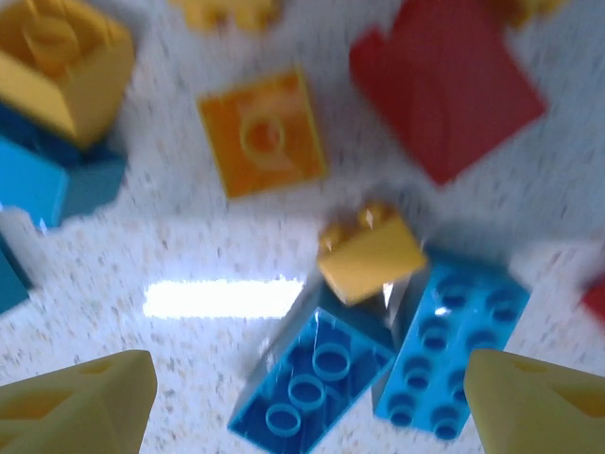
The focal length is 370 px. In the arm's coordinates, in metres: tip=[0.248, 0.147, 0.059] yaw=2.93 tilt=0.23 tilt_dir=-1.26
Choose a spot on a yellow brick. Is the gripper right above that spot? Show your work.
Yellow brick: at (66, 56)
Where the gripper would land: (319, 309)
Offset right in the image ≈ -0.074 m
Offset up in the image ≈ 0.079 m
Image right, in the arm's axes = (cos(yaw), sin(yaw)) = (cos(2.93), sin(2.93)) = (-0.978, 0.210)
Image up, in the arm's axes = (-sin(yaw), cos(yaw)) = (-0.210, -0.978)
Move = offset right × image right + offset up × image up = -0.074 × (-0.978, 0.210) + 0.079 × (-0.210, -0.978) = (0.056, -0.093) m
New position = tip + move = (0.248, 0.147) + (0.056, -0.093) = (0.304, 0.054) m
Distance to move = √(0.056² + (-0.093)²) = 0.109 m
Lined up (within 0.02 m)? 0.109 ≥ 0.02, so no
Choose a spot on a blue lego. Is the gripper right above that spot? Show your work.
Blue lego: at (333, 350)
Where the gripper would land: (319, 309)
Offset right in the image ≈ 0.005 m
Offset up in the image ≈ -0.016 m
Image right, in the arm's axes = (cos(yaw), sin(yaw)) = (cos(2.93), sin(2.93)) = (-0.978, 0.210)
Image up, in the arm's axes = (-sin(yaw), cos(yaw)) = (-0.210, -0.978)
Move = offset right × image right + offset up × image up = 0.005 × (-0.978, 0.210) + (-0.016) × (-0.210, -0.978) = (-0.002, 0.017) m
New position = tip + move = (0.248, 0.147) + (-0.002, 0.017) = (0.246, 0.164) m
Distance to move = √((-0.002)² + 0.017²) = 0.017 m
Lined up (within 0.02 m)? 0.017 < 0.02, so yes
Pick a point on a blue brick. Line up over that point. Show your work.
Blue brick: at (55, 182)
Where the gripper would land: (319, 309)
Offset right in the image ≈ -0.077 m
Offset up in the image ≈ 0.044 m
Image right, in the arm's axes = (cos(yaw), sin(yaw)) = (cos(2.93), sin(2.93)) = (-0.978, 0.210)
Image up, in the arm's axes = (-sin(yaw), cos(yaw)) = (-0.210, -0.978)
Move = offset right × image right + offset up × image up = -0.077 × (-0.978, 0.210) + 0.044 × (-0.210, -0.978) = (0.066, -0.059) m
New position = tip + move = (0.248, 0.147) + (0.066, -0.059) = (0.314, 0.088) m
Distance to move = √(0.066² + (-0.059)²) = 0.089 m
Lined up already (within 0.02 m)? 0.089 ≥ 0.02, so no
